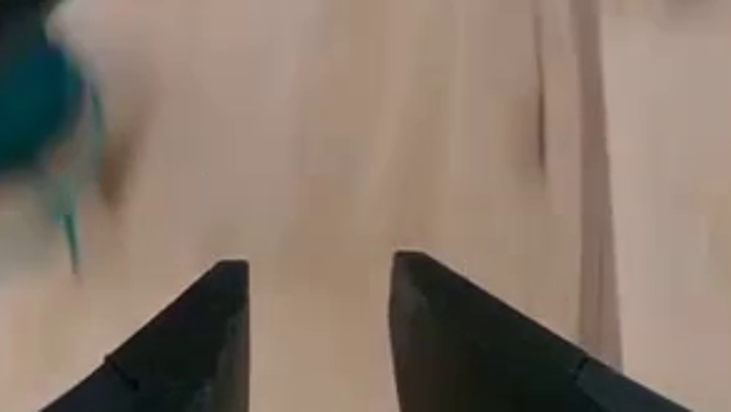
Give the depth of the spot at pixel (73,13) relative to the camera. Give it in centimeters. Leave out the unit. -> 26.4
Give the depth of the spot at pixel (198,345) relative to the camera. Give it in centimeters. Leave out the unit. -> 7.5
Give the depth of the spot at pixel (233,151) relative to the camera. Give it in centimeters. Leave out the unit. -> 23.3
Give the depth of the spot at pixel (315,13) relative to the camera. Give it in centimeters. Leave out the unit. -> 26.3
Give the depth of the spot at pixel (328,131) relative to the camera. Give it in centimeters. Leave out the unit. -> 23.7
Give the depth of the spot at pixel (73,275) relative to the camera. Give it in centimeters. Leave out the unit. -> 21.0
